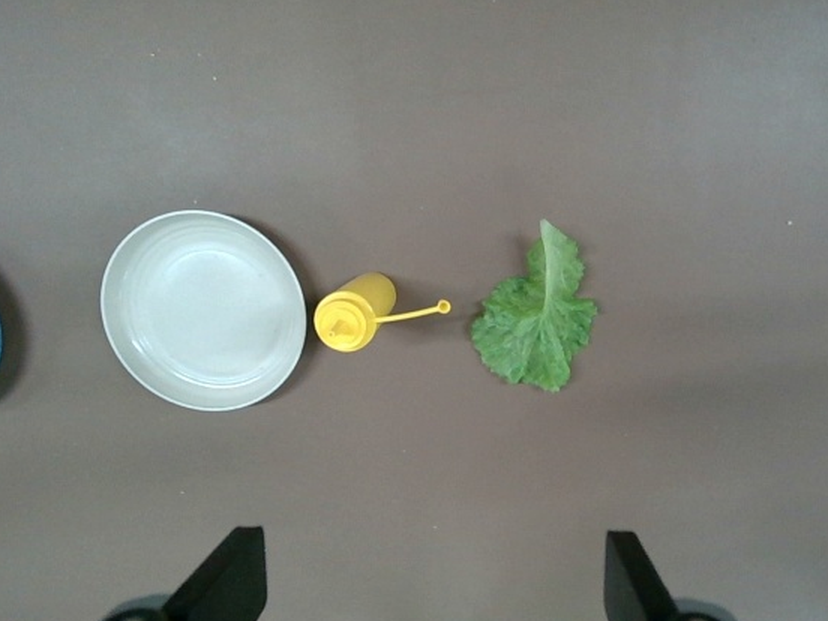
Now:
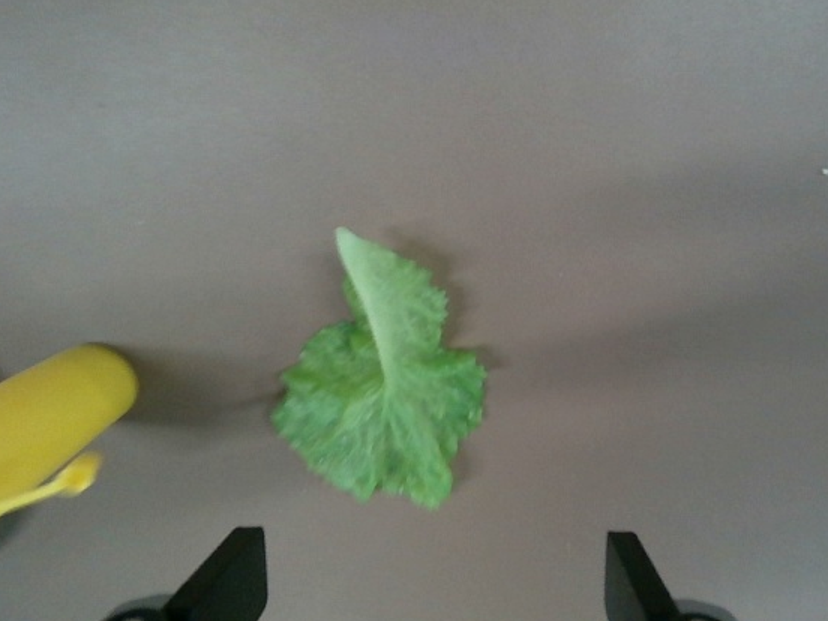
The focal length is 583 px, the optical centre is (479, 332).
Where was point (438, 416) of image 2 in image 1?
[563, 338]
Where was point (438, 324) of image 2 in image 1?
[577, 280]
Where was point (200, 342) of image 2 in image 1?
[436, 279]
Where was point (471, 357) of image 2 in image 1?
[591, 302]
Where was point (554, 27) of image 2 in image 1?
[655, 133]
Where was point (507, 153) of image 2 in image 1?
[622, 194]
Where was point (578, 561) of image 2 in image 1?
[631, 445]
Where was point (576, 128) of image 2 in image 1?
[660, 185]
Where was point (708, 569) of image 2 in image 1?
[710, 461]
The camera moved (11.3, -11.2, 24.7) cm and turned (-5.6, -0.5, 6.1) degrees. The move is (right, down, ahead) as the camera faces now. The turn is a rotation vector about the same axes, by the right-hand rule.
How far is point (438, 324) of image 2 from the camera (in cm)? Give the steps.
In image 1: (577, 280)
Lens distortion: small
Corrected for the turn = (577, 280) rotated by (5.6, 0.5, -6.1) degrees = (574, 211)
Shift in x = 574 - 438 = 136 px
Pixels from centre = 574 - 479 = 95 px
Depth = (focal length · move right - pixels from centre · move ahead) / shift = (583 · 11.3 - 95 · 24.7) / 136 = (6587.9 - 2346.5) / 136 = 4241.4 / 136 = 31.2 cm
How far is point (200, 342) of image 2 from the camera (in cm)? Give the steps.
In image 1: (436, 279)
Lens distortion: small
Corrected for the turn = (436, 279) rotated by (5.6, 0.5, -6.1) degrees = (432, 226)
Shift in x = 432 - 200 = 232 px
Pixels from centre = 432 - 479 = -47 px
Depth = (focal length · move right - pixels from centre · move ahead) / shift = (583 · 11.3 - (-47) · 24.7) / 232 = (6587.9 - (-1160.9)) / 232 = 7748.8 / 232 = 33.4 cm
